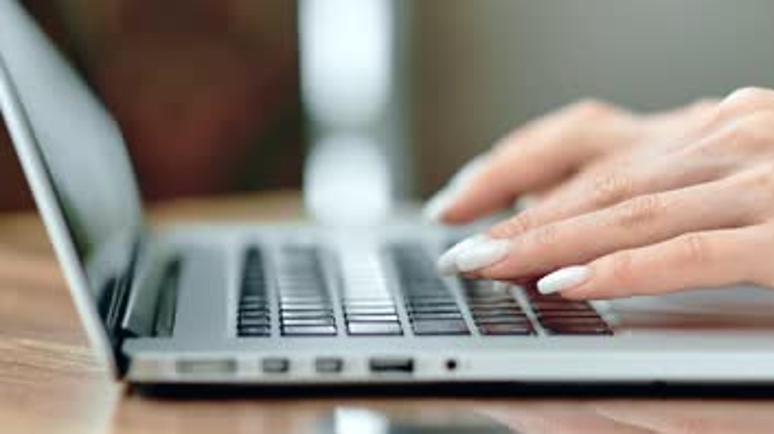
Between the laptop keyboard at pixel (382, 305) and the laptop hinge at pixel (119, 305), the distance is 8.2 cm.
